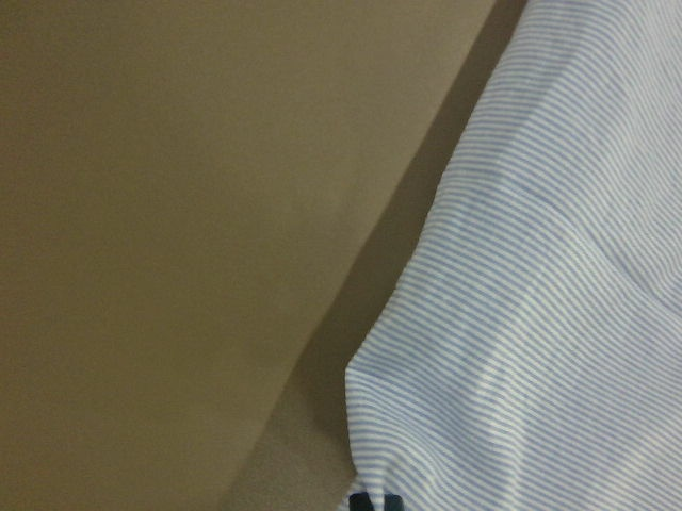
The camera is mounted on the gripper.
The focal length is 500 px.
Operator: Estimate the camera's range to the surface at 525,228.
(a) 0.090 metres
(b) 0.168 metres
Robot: (b) 0.168 metres
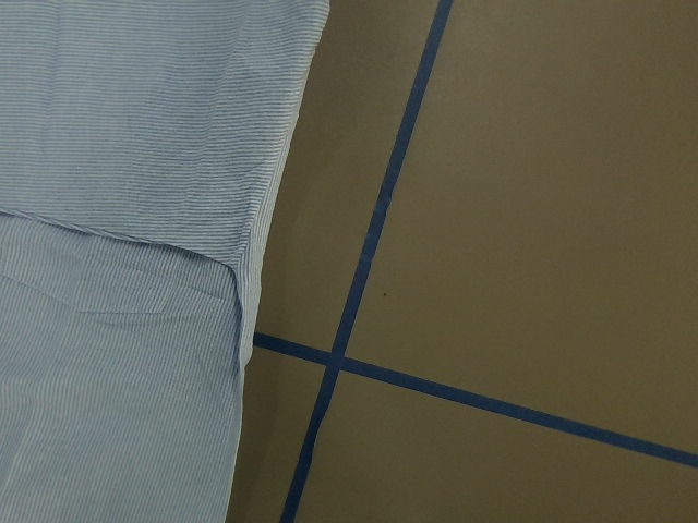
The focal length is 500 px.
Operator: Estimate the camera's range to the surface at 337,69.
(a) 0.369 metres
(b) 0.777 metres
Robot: (a) 0.369 metres
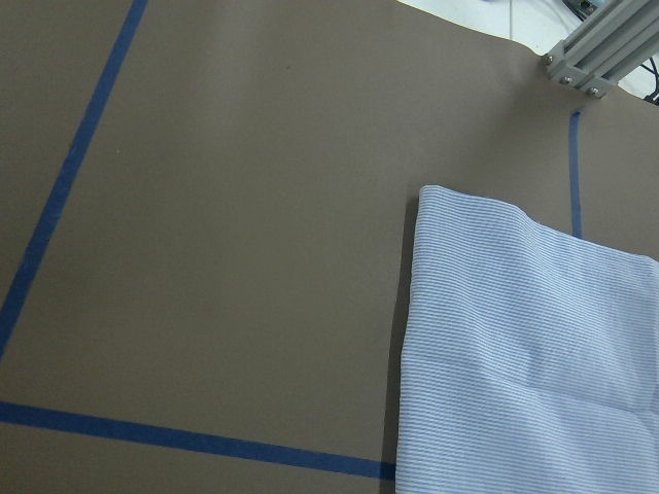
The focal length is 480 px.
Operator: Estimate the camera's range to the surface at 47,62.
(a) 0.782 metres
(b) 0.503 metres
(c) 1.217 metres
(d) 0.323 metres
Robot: (d) 0.323 metres
